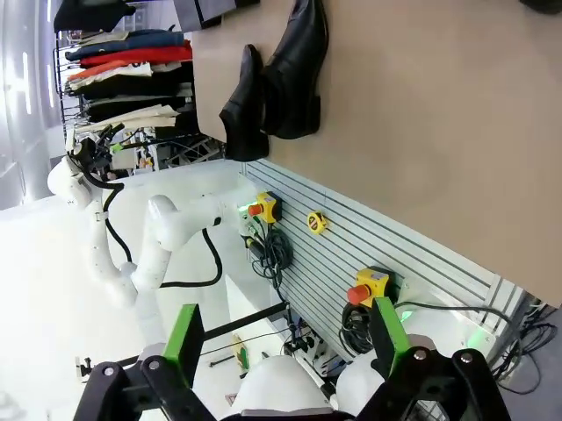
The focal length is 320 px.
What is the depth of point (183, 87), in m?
1.89
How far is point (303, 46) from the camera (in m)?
0.46
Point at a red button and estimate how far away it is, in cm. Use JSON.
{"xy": [360, 293], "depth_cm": 65.2}
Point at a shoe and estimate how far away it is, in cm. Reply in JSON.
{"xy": [291, 72], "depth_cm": 47.3}
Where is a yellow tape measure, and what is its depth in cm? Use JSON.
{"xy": [317, 223], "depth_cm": 85.8}
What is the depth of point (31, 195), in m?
3.73
